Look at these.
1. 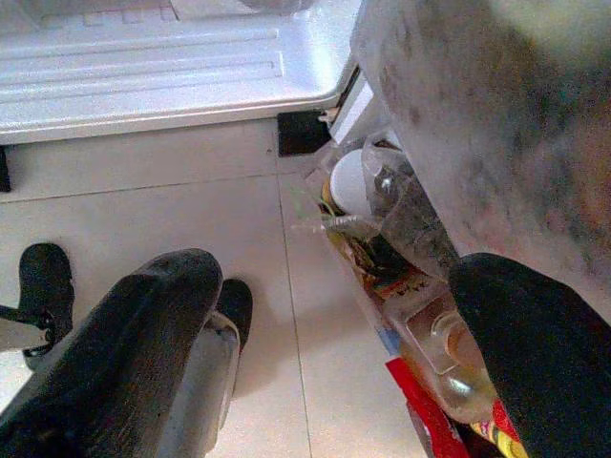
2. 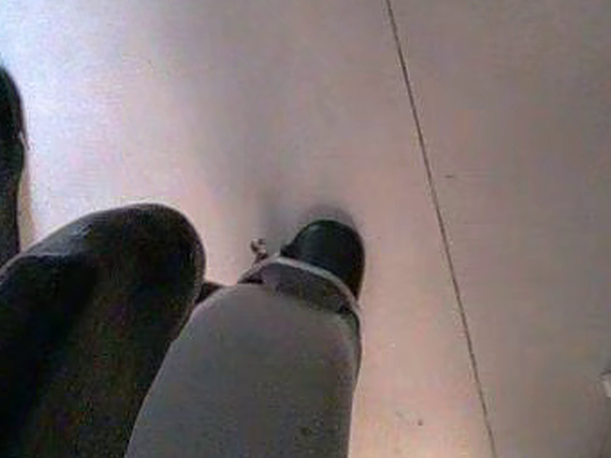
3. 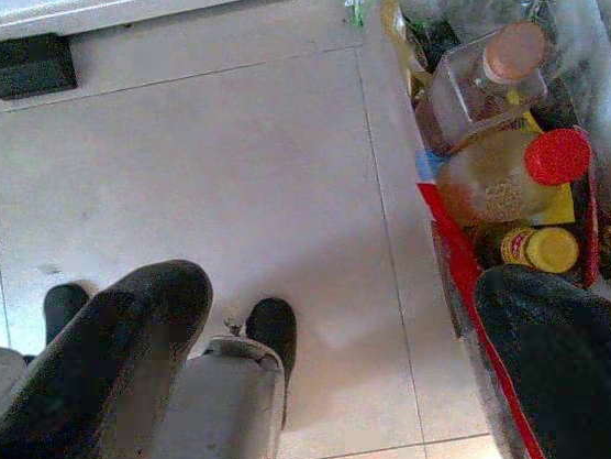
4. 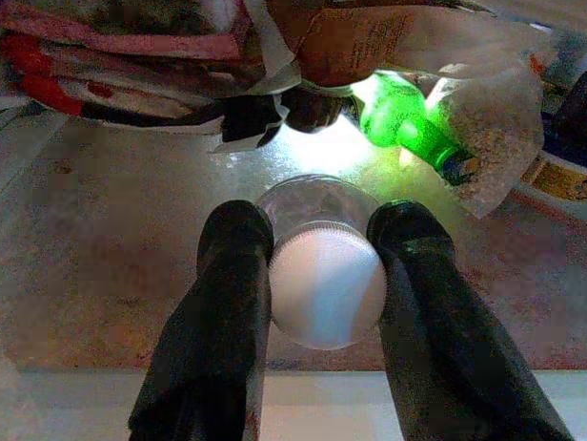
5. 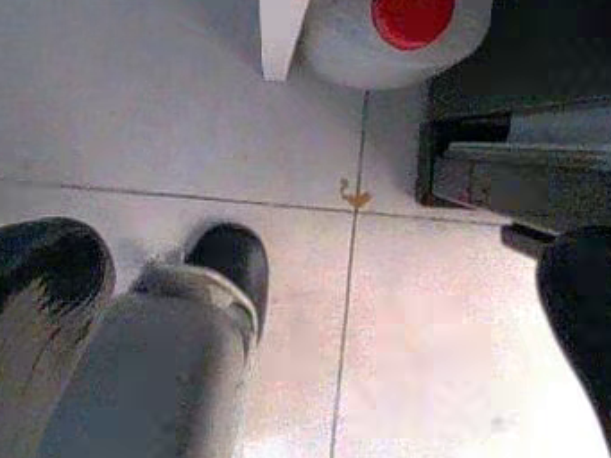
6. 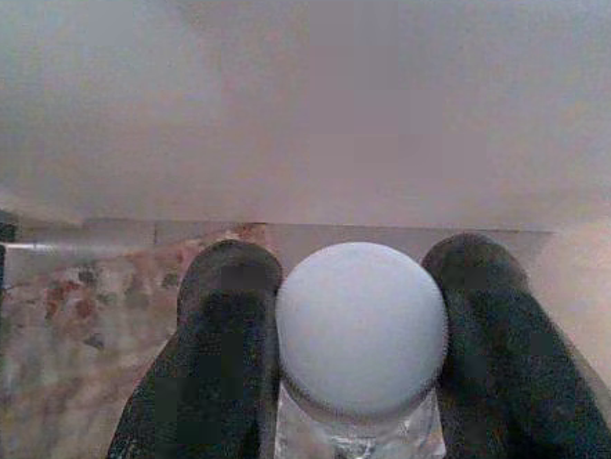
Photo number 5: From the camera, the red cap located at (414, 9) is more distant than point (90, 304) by 30.0 cm.
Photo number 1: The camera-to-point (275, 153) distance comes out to 62.1 cm.
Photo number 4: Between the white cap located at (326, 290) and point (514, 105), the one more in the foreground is the white cap located at (326, 290).
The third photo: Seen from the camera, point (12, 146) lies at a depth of 66.4 cm.
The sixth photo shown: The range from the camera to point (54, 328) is 65.9 cm.
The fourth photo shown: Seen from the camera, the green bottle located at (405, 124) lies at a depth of 36.1 cm.
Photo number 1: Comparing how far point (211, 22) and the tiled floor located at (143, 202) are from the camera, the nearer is point (211, 22).
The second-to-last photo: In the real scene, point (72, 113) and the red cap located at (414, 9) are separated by 32.5 cm, point to point.
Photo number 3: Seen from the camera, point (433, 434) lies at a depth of 62.9 cm.
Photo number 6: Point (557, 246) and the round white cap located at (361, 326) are 60.5 cm apart.
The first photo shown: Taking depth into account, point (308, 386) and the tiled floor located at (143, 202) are 40.1 cm apart.
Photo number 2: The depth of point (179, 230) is 10.4 cm.
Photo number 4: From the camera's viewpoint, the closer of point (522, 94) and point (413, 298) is point (413, 298).
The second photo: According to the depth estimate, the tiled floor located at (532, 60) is 57.5 cm from the camera.
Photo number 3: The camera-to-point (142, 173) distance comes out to 65.5 cm.
